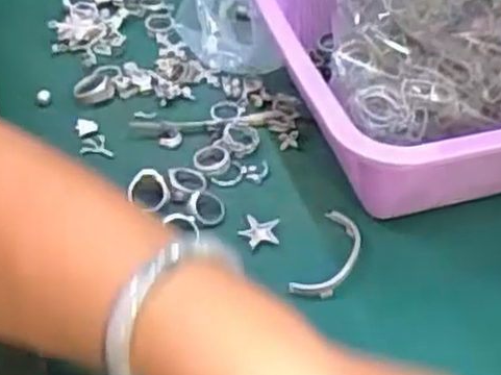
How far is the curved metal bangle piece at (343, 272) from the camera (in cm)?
43.4
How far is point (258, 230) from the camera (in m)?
0.45
